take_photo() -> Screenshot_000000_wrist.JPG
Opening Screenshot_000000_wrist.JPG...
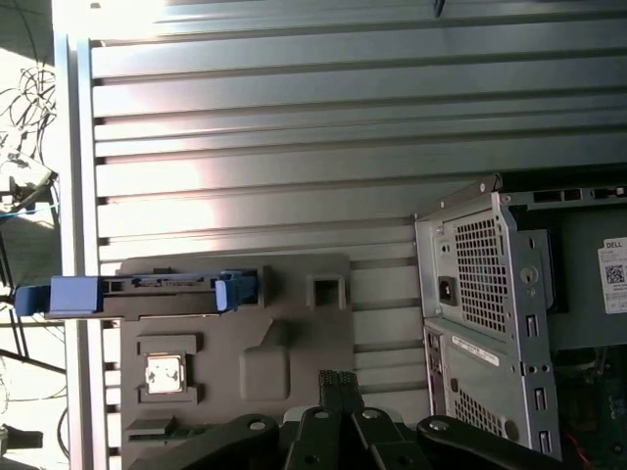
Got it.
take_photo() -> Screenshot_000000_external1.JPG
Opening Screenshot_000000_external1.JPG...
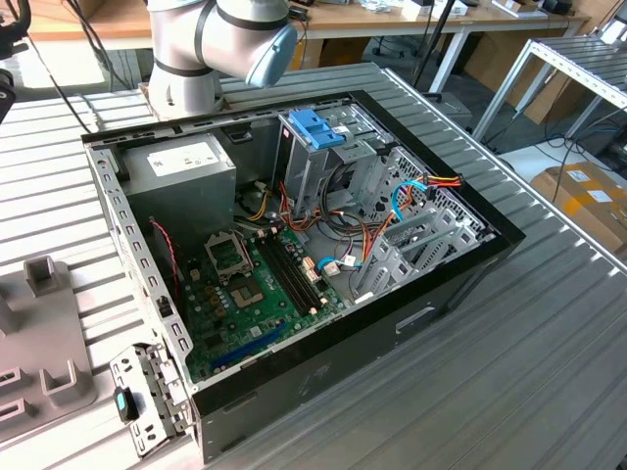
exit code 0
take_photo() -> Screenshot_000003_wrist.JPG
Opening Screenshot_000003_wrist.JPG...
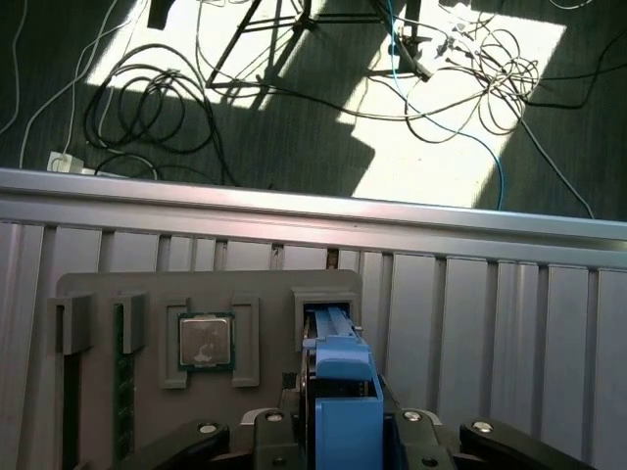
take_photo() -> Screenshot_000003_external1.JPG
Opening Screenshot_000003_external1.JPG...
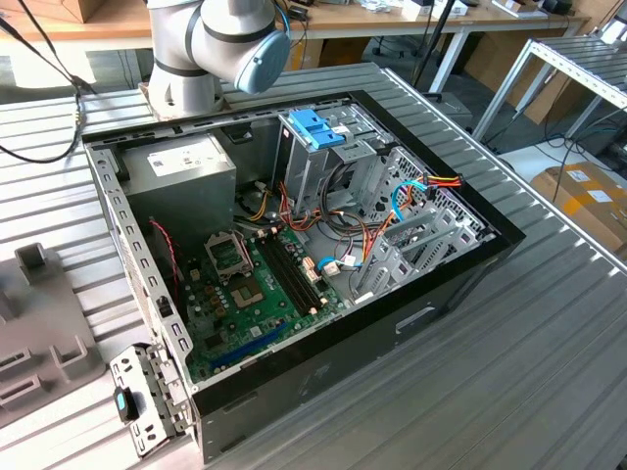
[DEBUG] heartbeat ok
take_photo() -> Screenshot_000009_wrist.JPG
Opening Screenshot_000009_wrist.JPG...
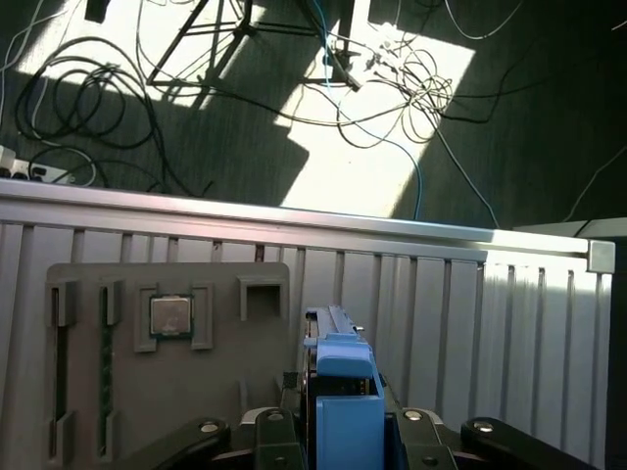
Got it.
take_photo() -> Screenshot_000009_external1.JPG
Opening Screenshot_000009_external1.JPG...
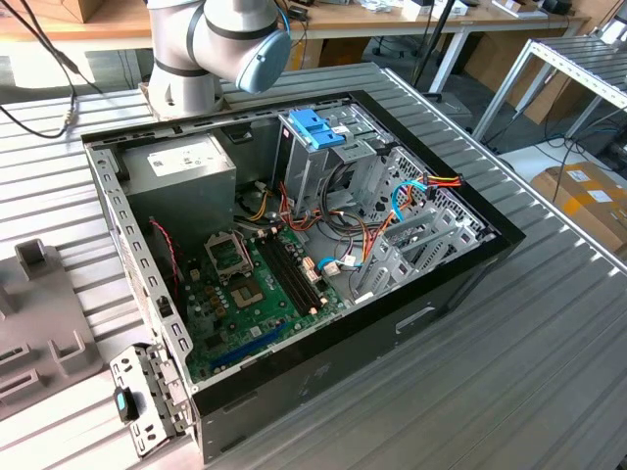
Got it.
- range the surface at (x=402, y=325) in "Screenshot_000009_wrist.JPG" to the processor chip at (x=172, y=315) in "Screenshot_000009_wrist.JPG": 22.5 cm.
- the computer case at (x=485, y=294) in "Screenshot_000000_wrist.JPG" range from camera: 26.6 cm.
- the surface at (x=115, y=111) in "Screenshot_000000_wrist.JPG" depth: 38.0 cm.
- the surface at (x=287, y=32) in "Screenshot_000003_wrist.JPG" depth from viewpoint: 115.8 cm.
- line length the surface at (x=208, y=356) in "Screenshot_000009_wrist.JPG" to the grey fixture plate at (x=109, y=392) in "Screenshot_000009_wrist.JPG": 8.5 cm.
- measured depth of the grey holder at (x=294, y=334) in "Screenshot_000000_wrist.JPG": 36.5 cm.
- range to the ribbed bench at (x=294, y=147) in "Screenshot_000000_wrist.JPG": 38.1 cm.
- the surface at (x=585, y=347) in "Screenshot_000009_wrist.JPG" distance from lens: 44.9 cm.
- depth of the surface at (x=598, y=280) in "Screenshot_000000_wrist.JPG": 21.8 cm.
